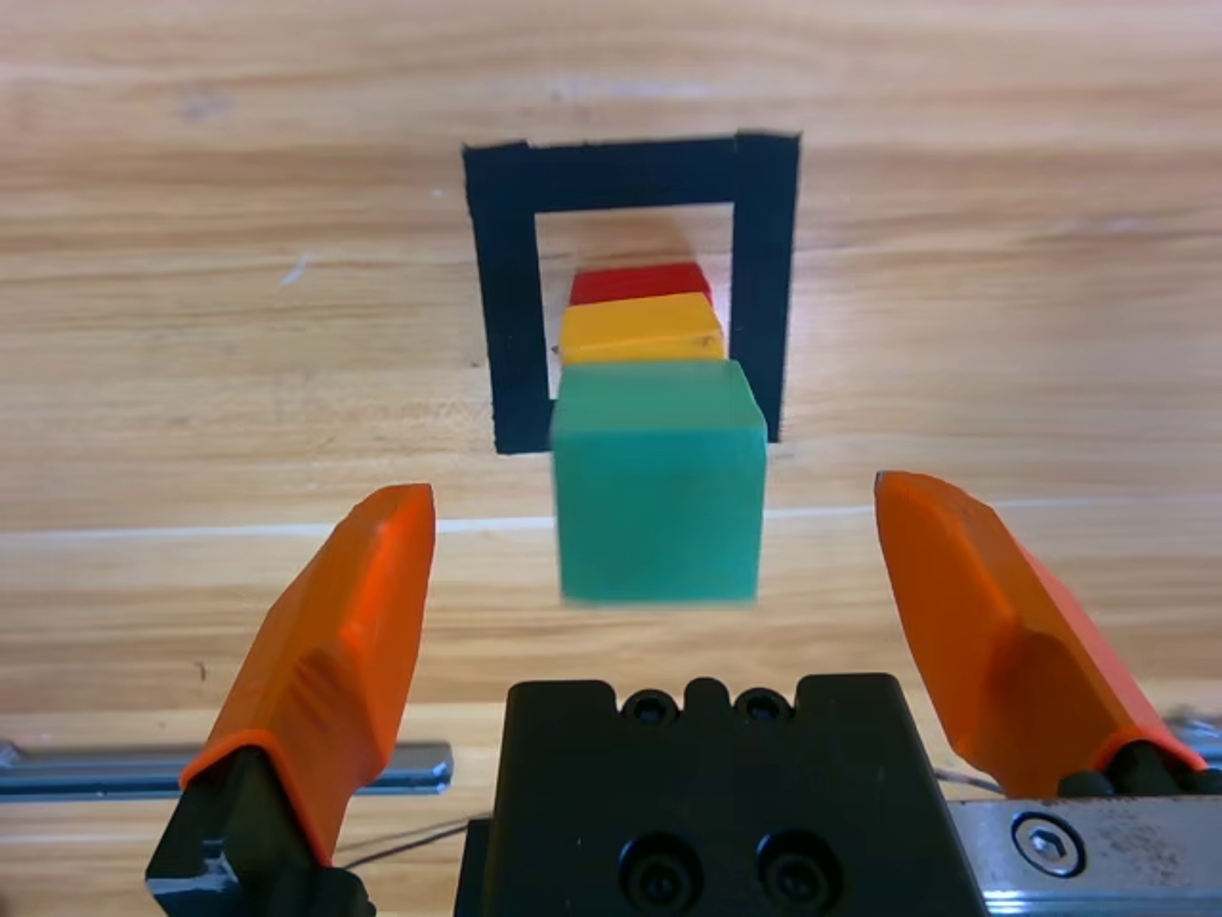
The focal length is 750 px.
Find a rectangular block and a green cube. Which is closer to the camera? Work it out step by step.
Rectangular block: at (676, 325), depth ~ 18.1 cm
Green cube: at (659, 444), depth ~ 13.9 cm
Comparison: 13.9 < 18.1
Closer to the camera: green cube
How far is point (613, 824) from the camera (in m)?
0.07
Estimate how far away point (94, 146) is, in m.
0.23
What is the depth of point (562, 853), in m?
0.06
